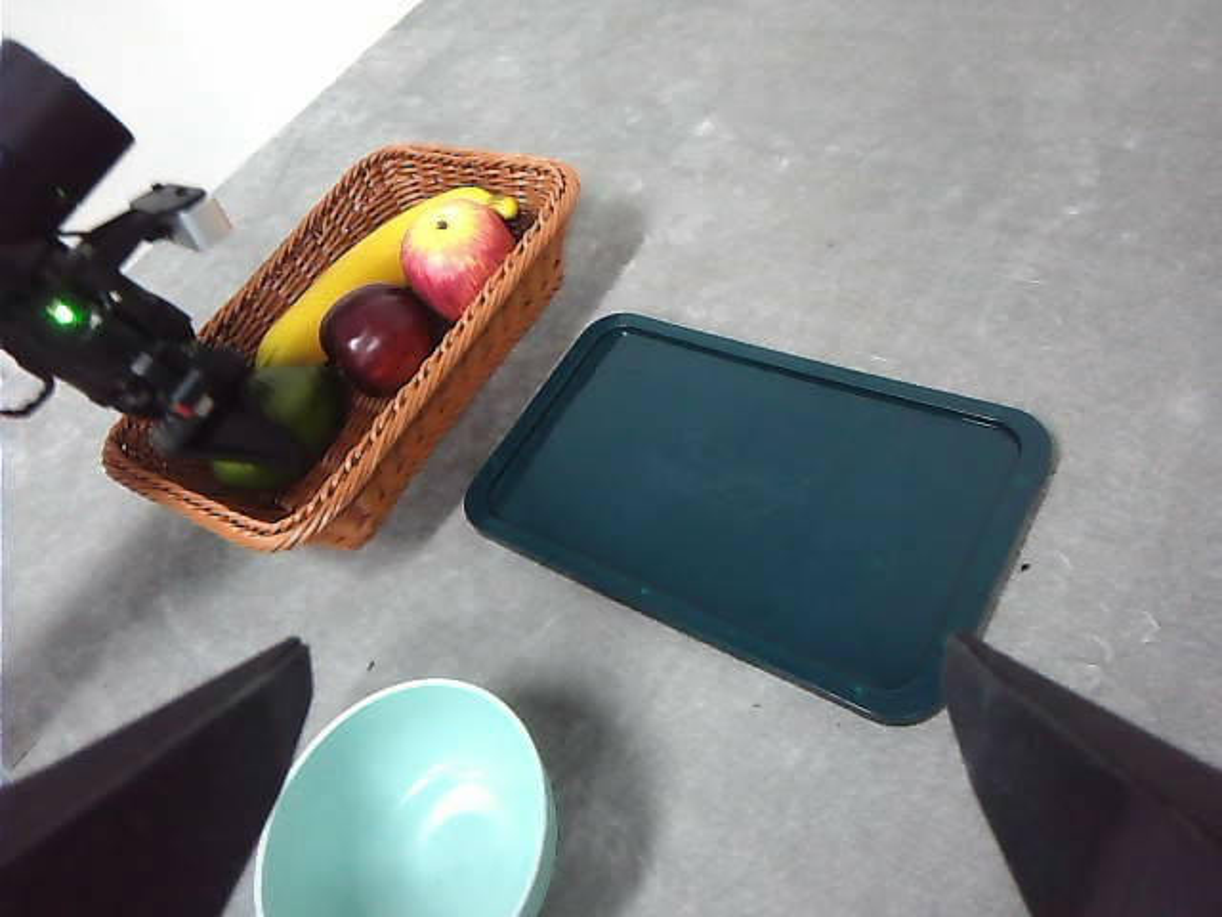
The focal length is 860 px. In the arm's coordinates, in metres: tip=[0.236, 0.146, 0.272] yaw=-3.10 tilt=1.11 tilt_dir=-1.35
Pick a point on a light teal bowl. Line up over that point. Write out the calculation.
Light teal bowl: at (413, 810)
Going straight down, the gripper lands: below the image
Offset right in the image ≈ -0.179 m
Offset up in the image ≈ 0.071 m
Image right, in the arm's axes = (cos(yaw), sin(yaw)) = (cos(-3.10), sin(-3.10)) = (-0.999, -0.042)
Image up, in the arm's axes = (-sin(yaw), cos(yaw)) = (0.042, -0.999)
Move = offset right · image right + offset up · image up = -0.179 · (-0.999, -0.042) + 0.071 · (0.042, -0.999) = (0.182, -0.063) m
Target = tip + move = (0.236, 0.146) + (0.182, -0.063) = (0.418, 0.083) m
Distance to move = √(0.182² + (-0.063)²) = 0.193 m
Already lined up (within 0.02 m)? 0.193 ≥ 0.02, so no
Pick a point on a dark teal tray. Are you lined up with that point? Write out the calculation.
Dark teal tray: at (816, 516)
Going straight down, the gripper lands: below the image
Offset right in the image ≈ 0.014 m
Offset up in the image ≈ 0.188 m
Image right, in the arm's axes = (cos(yaw), sin(yaw)) = (cos(-3.10), sin(-3.10)) = (-0.999, -0.042)
Image up, in the arm's axes = (-sin(yaw), cos(yaw)) = (0.042, -0.999)
Move = offset right · image right + offset up · image up = 0.014 · (-0.999, -0.042) + 0.188 · (0.042, -0.999) = (-0.006, -0.188) m
Target = tip + move = (0.236, 0.146) + (-0.006, -0.188) = (0.230, -0.042) m
Distance to move = √((-0.006)² + (-0.188)²) = 0.188 m
Lined up (within 0.02 m)? 0.188 ≥ 0.02, so no
